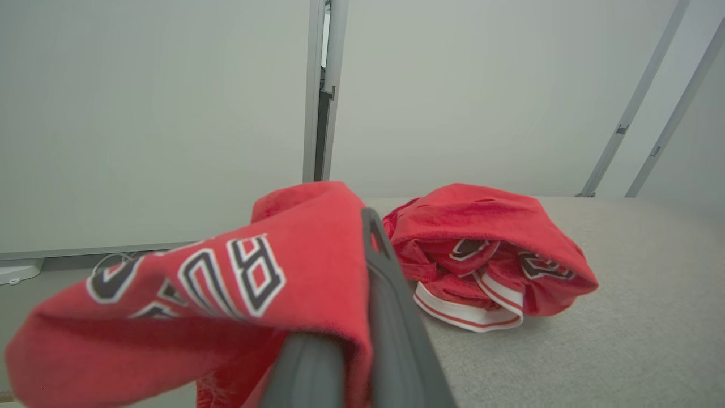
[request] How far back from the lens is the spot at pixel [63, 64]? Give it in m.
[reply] 0.485
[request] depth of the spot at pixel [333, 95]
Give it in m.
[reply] 0.663
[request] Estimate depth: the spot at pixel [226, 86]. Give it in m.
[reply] 0.589
